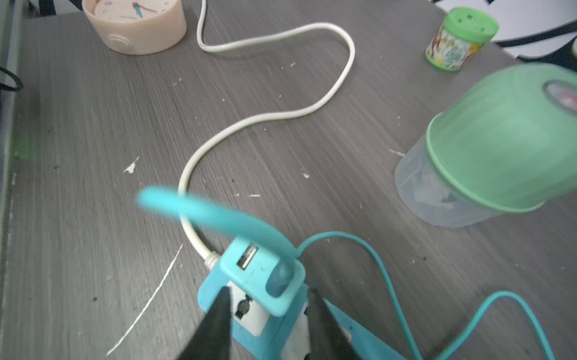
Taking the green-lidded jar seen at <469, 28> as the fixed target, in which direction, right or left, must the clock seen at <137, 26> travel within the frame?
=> right
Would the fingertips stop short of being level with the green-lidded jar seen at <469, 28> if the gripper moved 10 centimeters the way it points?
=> yes
